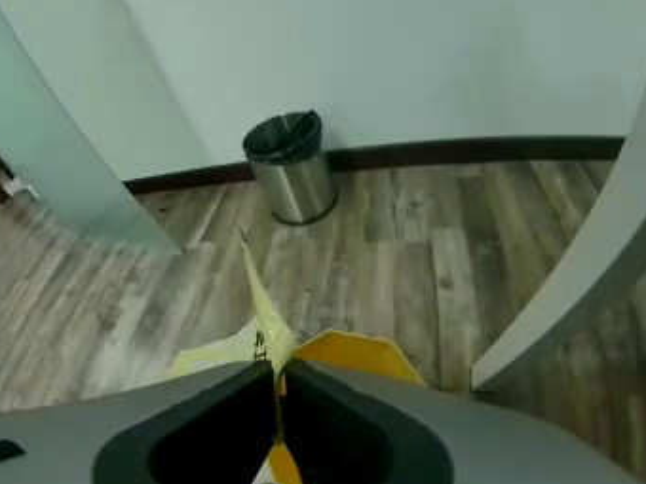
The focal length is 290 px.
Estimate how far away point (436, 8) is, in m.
0.602
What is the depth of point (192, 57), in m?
0.864
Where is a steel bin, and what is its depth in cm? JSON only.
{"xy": [291, 169], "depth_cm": 80.0}
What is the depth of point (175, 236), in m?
1.113
